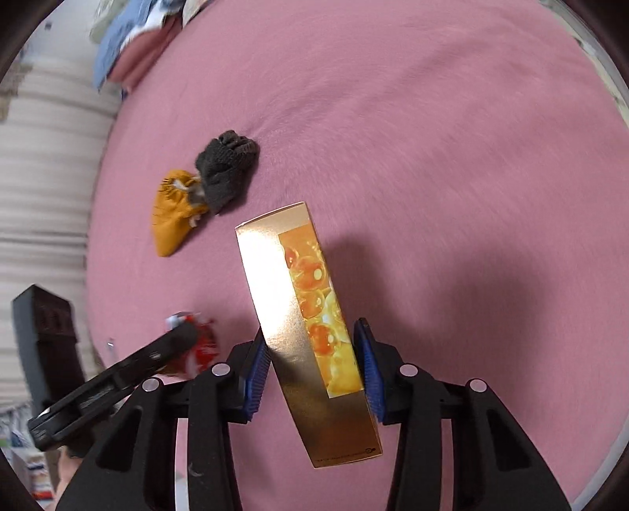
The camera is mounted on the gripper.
**Question:** Depth to the gold box @ (x=307, y=326), please. I need it in centimeters. Number only.
**Answer:** 9.6

**Question:** Distance from camera: which is greater, pixel (x=229, y=251) or pixel (x=390, y=361)?
**Answer:** pixel (x=229, y=251)

**Question:** how far away is pixel (x=269, y=116) from the camera in this shot
I need it in centimeters. Number only.
**Answer:** 20.5

